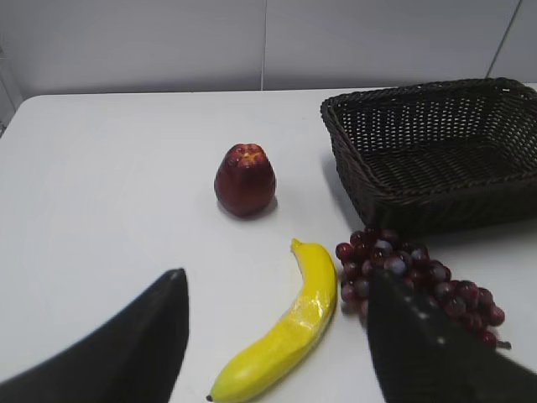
> Tell me the horizontal and vertical moves to align the end effector with the banana. (in meters) No need to be exact. Answer in JSON. Use signs: + is left and down.
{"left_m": -0.01, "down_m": 0.17}
> how far forward along the approach axis is the dark red apple relative to the finger tips
(in meters) No need to be exact. Answer in JSON.
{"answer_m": 0.33}
> Along the approach direction, how far is the banana past the fingertips? (in meters) No need to be exact. Answer in JSON.
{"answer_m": 0.20}
